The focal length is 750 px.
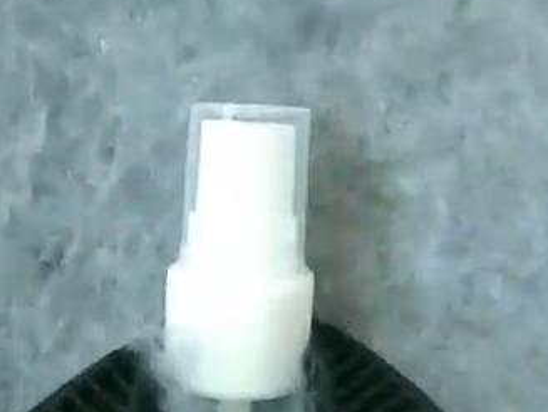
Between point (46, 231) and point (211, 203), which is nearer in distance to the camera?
point (211, 203)

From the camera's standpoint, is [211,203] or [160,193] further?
[160,193]

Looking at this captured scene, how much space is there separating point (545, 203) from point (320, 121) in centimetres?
3.6

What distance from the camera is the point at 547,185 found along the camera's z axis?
0.389 feet

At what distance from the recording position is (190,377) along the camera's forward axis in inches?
4.17

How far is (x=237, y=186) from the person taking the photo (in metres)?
0.102

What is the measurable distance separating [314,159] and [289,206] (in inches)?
0.69

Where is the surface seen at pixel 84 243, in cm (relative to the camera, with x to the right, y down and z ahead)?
(-3.2, 0.6, 12.5)

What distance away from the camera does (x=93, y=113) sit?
0.123 m

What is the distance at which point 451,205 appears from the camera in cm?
12.0

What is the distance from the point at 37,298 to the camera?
0.127 meters

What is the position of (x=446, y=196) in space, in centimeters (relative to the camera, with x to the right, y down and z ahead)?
(2.6, -0.1, 12.0)

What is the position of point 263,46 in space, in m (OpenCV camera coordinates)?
(-0.002, -0.025, 0.120)

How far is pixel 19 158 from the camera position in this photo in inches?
4.92

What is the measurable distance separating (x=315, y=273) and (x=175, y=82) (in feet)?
0.125

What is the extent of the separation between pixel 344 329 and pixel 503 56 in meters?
0.048

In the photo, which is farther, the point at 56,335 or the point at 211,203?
the point at 56,335

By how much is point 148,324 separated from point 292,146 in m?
0.042

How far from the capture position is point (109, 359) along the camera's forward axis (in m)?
0.117

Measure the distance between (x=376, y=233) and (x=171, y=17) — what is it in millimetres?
47

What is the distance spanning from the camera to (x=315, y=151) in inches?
4.75
